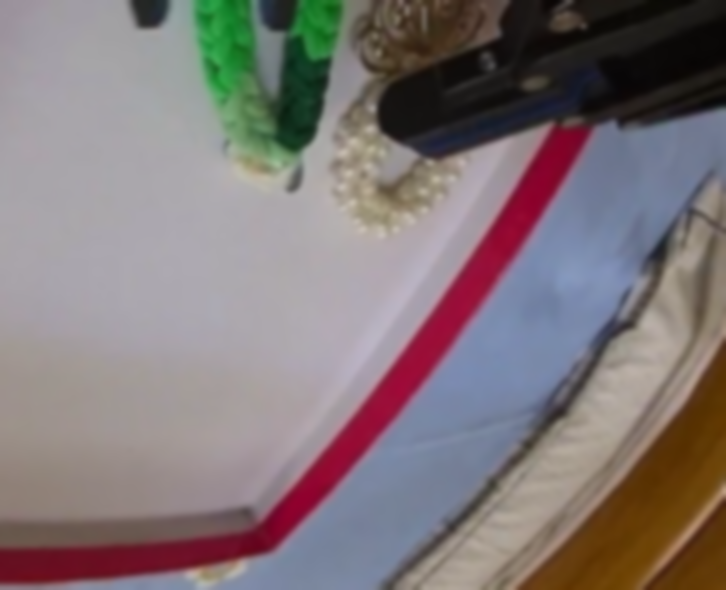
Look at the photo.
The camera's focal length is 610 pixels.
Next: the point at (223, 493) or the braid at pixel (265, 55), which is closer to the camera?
braid at pixel (265, 55)
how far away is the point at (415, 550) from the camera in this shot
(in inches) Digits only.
22.4
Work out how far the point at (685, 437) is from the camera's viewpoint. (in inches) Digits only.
31.9
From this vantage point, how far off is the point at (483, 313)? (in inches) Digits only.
12.8
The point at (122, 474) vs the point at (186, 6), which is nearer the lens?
point at (186, 6)
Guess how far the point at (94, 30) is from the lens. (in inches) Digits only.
4.7
